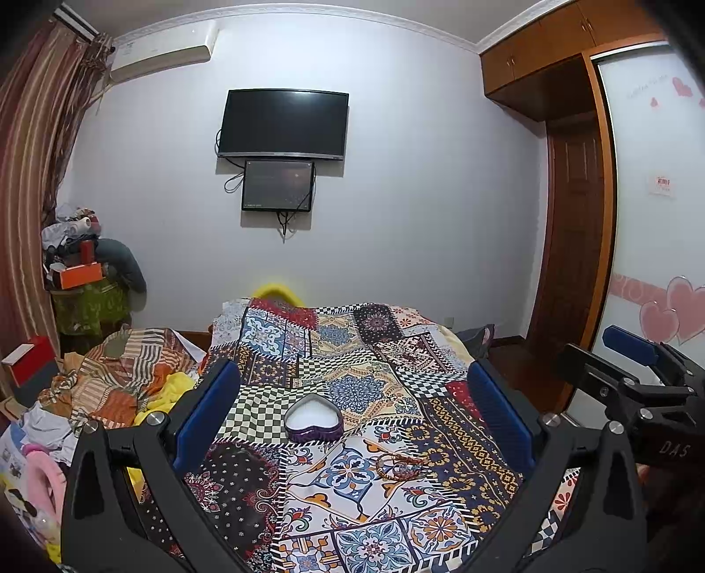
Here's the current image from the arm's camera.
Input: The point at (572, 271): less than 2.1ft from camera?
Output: no
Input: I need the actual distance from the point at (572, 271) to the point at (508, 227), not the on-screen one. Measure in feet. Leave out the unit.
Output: 2.1
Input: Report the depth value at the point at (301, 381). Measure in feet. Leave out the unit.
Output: 2.0
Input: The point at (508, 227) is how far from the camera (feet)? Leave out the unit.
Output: 6.0
